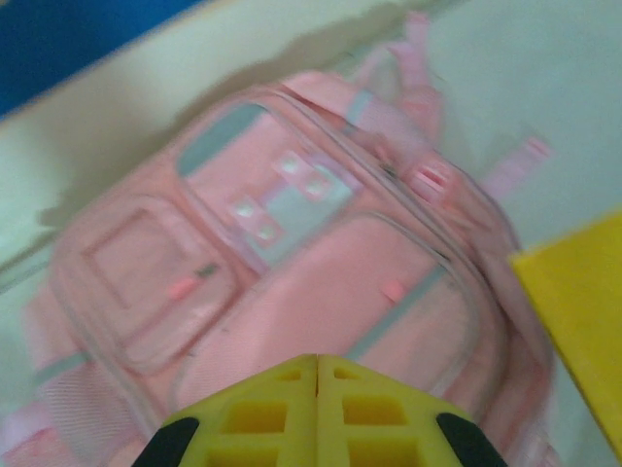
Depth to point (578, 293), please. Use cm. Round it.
19 cm
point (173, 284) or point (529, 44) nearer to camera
Point (173, 284)
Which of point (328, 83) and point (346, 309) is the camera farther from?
Point (328, 83)
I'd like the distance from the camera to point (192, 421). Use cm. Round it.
6 cm
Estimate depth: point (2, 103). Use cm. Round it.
31 cm
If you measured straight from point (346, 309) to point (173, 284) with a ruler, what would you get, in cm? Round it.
15 cm
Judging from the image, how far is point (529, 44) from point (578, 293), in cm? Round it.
36 cm
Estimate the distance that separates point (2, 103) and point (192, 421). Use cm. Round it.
37 cm
